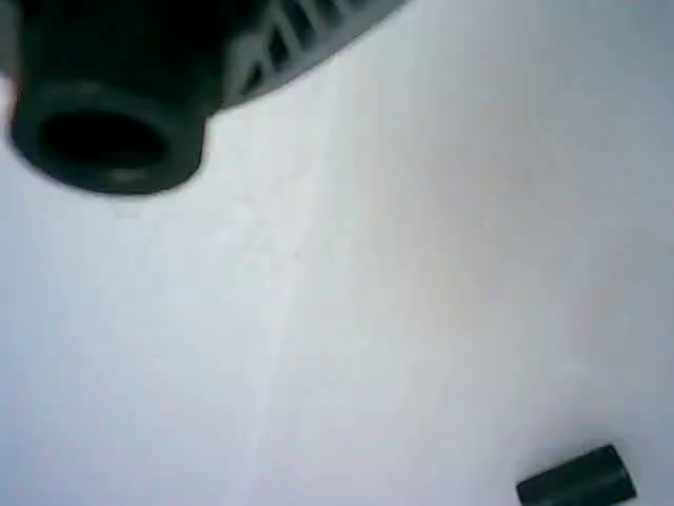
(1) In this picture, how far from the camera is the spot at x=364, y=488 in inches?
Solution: Maybe 10.5 inches.
